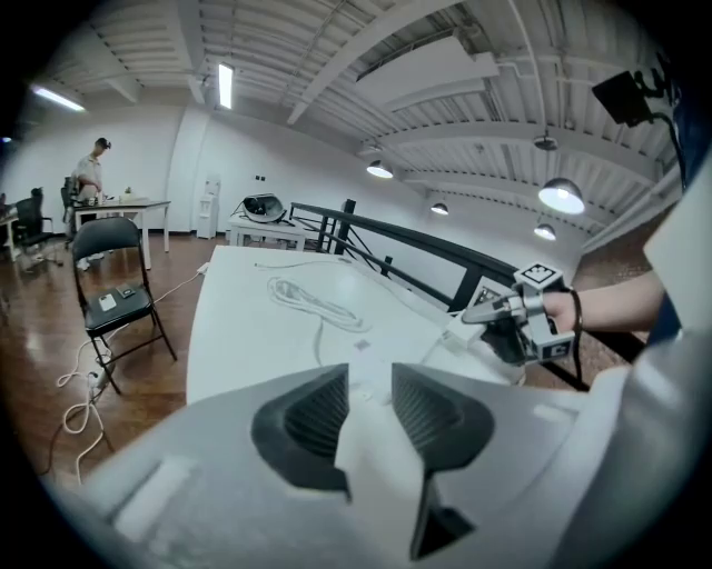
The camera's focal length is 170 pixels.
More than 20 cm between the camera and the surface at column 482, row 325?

yes

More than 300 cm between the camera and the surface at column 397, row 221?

yes

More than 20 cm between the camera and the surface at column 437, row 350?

yes

